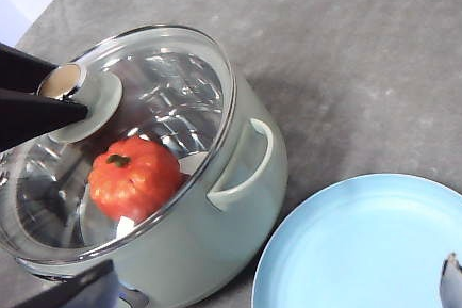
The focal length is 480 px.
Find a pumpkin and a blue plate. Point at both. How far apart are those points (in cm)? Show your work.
Pumpkin: pixel (132, 177), depth ≈ 40.3 cm
Blue plate: pixel (382, 298), depth ≈ 37.5 cm
Difference across the image ≈ 22.5 cm
Depth difference = 40.3 − 37.5 = 2.8 cm
Straight-line distance = √(difference across the image² + depth difference²) = √(22.5² + 2.8²) = 22.7 cm
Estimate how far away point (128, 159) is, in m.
0.411
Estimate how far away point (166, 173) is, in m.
0.418
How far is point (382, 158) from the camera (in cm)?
44.8
